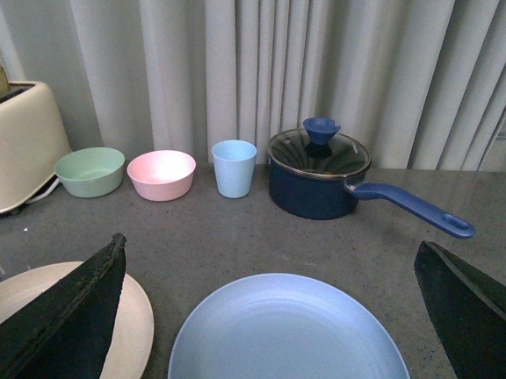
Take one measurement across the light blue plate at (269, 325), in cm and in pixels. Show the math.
Physical span ≈ 20.8 cm
Opposite edges: (182, 326), (382, 326)
Span in the image = 382 - 182 = 200 px
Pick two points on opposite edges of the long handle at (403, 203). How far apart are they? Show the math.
Physical span ≈ 16.5 cm
Opposite edges: (355, 184), (475, 231)
Span in the image = √((475 - 355)² + (231 - 184)²) = 129 px
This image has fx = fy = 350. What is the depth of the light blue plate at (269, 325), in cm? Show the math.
Distance from the camera = focal length · physical span / span in the image = 350 · 20.8 / 200 = 36.4 cm
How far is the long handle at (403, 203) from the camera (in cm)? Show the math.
Distance from the camera = focal length · physical span / span in the image = 350 · 16.5 / 129 = 44.8 cm
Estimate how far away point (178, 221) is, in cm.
54.8
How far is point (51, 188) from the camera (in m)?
0.603
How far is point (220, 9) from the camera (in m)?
0.555
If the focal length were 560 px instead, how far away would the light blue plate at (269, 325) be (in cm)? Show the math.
Distance from the camera = focal length · physical span / span in the image = 560 · 20.8 / 200 = 58.2 cm
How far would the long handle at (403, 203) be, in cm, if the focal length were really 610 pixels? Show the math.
Distance from the camera = focal length · physical span / span in the image = 610 · 16.5 / 129 = 78.0 cm
